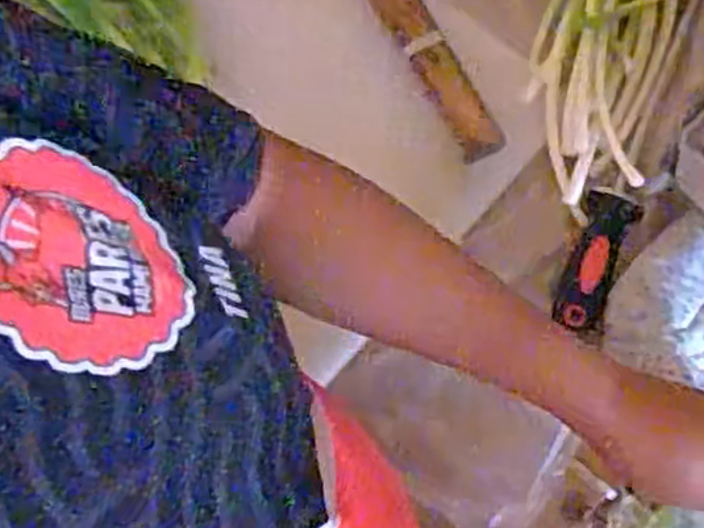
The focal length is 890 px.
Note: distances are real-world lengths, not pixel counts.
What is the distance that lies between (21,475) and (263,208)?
0.237 metres

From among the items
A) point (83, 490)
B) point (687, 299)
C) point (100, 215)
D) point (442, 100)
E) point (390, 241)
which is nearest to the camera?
point (83, 490)

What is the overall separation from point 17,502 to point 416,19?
1.766 feet

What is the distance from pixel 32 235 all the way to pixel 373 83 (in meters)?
0.460

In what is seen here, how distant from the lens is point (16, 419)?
0.809 ft

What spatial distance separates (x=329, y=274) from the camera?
467 millimetres

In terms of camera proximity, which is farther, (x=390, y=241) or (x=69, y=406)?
(x=390, y=241)

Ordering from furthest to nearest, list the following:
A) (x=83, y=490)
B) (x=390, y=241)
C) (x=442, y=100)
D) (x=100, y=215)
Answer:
1. (x=442, y=100)
2. (x=390, y=241)
3. (x=100, y=215)
4. (x=83, y=490)

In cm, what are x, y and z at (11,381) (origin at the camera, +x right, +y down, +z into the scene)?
(-9.2, 3.2, 24.8)

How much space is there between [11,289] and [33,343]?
0.017 m

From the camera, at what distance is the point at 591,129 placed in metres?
0.668

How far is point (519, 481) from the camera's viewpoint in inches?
24.03

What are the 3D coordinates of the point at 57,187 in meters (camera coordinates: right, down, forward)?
(-0.090, -0.023, 0.284)

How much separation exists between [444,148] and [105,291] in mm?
428

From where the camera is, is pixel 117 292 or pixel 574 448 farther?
pixel 574 448

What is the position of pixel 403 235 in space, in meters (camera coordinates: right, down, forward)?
(0.027, -0.015, 0.467)

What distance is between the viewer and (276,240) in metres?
0.464

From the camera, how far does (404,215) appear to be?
1.539 ft

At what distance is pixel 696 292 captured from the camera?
0.609 metres

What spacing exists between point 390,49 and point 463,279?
291 millimetres

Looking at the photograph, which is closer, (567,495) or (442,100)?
(567,495)

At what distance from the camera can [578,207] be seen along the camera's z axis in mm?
659

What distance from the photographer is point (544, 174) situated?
0.675 metres
